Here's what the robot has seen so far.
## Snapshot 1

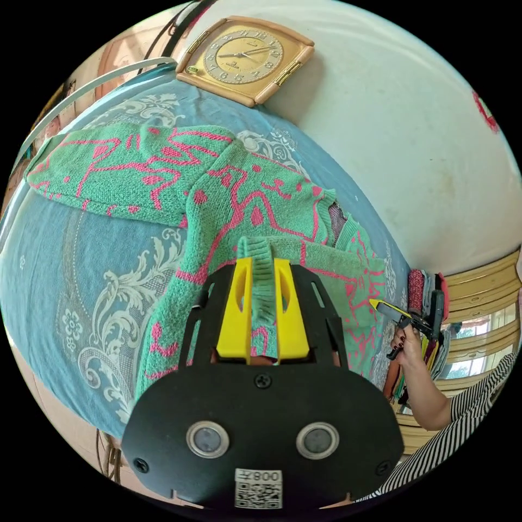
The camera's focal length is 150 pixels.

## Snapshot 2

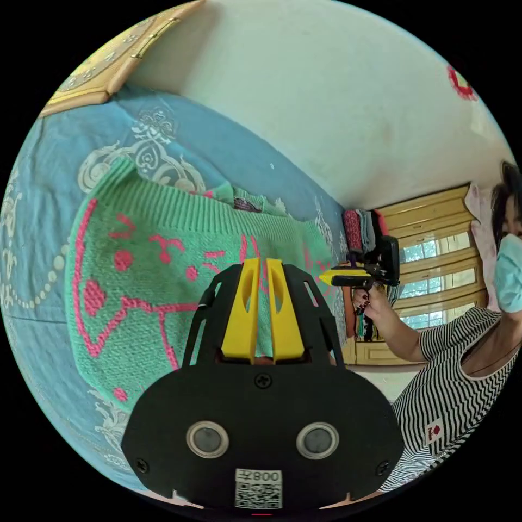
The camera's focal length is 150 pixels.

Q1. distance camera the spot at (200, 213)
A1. It's roughly 9.5in from the lens.

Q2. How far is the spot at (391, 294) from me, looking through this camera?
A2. It's about 37.9in away.

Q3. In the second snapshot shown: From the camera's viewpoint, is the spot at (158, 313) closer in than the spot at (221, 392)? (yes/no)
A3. no

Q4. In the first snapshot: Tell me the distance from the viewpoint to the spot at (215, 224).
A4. I'd estimate 8.2in.

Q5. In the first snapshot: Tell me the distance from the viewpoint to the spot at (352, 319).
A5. The camera is 13.1in from the spot at (352, 319).

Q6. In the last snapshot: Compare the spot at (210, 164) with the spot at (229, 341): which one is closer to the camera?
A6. The nearer one is the spot at (229, 341).

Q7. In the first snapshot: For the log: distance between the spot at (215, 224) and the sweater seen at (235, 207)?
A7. Roughly 1.9in.

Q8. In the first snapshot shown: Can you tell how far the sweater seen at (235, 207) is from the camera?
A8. It's 9.2in away.

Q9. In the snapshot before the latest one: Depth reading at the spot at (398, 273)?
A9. Approximately 31.4in.

